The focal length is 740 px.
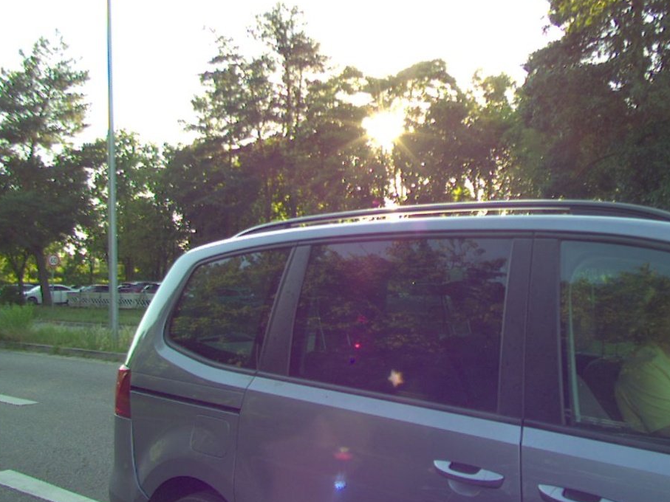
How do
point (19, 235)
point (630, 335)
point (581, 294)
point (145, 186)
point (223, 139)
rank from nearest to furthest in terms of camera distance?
point (581, 294) → point (630, 335) → point (19, 235) → point (223, 139) → point (145, 186)

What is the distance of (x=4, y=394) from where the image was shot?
988 centimetres

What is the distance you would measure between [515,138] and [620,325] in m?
42.2

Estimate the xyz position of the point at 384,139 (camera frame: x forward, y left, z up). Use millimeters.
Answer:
(46756, -3153, 6793)

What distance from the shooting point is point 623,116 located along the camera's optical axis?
848 inches

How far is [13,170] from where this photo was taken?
4075cm

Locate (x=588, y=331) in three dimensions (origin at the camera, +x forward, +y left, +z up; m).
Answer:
(2.02, -0.70, -0.22)

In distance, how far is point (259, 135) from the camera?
50654mm

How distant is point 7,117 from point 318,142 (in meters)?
18.4

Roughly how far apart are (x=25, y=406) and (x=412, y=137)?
141 feet

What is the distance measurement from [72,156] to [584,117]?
31.3m

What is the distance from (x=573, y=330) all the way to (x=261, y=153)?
55725 mm

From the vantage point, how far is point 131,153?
235ft

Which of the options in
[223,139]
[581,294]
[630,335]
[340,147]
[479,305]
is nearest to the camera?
[581,294]

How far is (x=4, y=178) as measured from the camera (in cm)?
4254

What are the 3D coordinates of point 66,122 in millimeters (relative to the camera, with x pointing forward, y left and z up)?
(42452, 15163, 7068)

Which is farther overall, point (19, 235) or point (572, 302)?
point (19, 235)

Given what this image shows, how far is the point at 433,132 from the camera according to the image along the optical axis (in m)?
45.3

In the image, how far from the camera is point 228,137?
53.6 m

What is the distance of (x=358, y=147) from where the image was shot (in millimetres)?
47054

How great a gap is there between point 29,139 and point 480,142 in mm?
26744

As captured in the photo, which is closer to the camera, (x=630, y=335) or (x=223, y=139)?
(x=630, y=335)

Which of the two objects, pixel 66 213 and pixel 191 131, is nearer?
pixel 66 213
